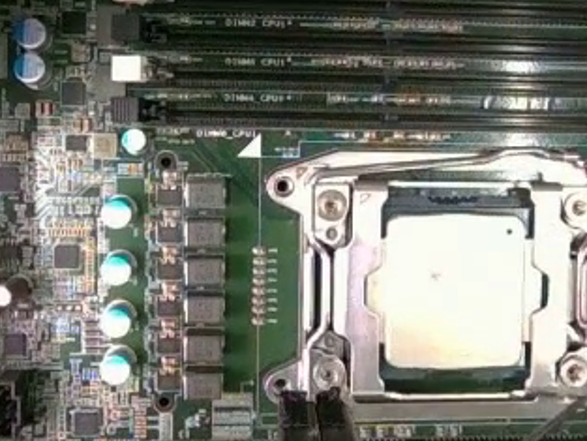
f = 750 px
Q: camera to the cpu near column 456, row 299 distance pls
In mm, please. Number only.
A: 209
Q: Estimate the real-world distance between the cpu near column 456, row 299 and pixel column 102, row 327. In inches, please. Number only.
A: 3.8
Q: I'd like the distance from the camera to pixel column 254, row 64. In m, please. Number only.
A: 0.205
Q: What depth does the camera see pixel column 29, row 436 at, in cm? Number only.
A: 20.9
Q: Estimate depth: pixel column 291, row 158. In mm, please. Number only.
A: 209
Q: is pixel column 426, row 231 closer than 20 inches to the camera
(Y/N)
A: Y
